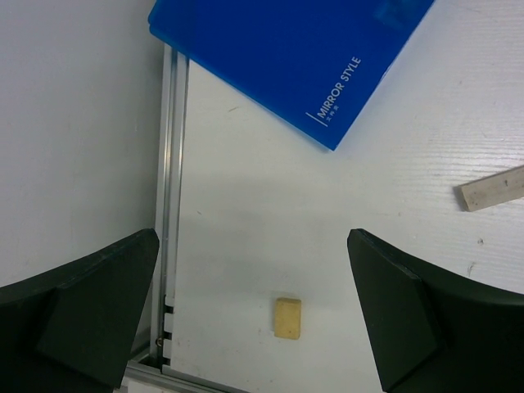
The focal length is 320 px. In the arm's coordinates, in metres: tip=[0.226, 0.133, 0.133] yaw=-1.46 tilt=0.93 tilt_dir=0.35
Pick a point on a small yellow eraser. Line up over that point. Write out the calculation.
Small yellow eraser: pixel (288, 309)
Spot straight below the gripper: (305, 220)
Gap right in the picture ≈ -0.014 m
Gap up in the picture ≈ -0.077 m
Picture right, in the arm's axes = (cos(yaw), sin(yaw)) = (cos(-1.46), sin(-1.46)) = (0.111, -0.994)
Picture up, in the arm's axes = (-sin(yaw), cos(yaw)) = (0.994, 0.111)
Move = gap right × picture right + gap up × picture up = -0.014 × (0.111, -0.994) + (-0.077) × (0.994, 0.111) = (-0.078, 0.005) m
New position = tip + move = (0.226, 0.133) + (-0.078, 0.005) = (0.148, 0.138) m
Distance to move = √((-0.078)² + 0.005²) = 0.078 m
Lined up before the move (within 0.02 m)? 0.078 ≥ 0.02, so no
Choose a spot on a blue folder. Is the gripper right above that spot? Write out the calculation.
Blue folder: pixel (309, 59)
Spot straight below the gripper: (305, 220)
Gap right in the picture ≈ 0.008 m
Gap up in the picture ≈ 0.134 m
Picture right, in the arm's axes = (cos(yaw), sin(yaw)) = (cos(-1.46), sin(-1.46)) = (0.111, -0.994)
Picture up, in the arm's axes = (-sin(yaw), cos(yaw)) = (0.994, 0.111)
Move = gap right × picture right + gap up × picture up = 0.008 × (0.111, -0.994) + 0.134 × (0.994, 0.111) = (0.134, 0.007) m
New position = tip + move = (0.226, 0.133) + (0.134, 0.007) = (0.360, 0.140) m
Distance to move = √(0.134² + 0.007²) = 0.134 m
Lined up (within 0.02 m)? 0.134 ≥ 0.02, so no
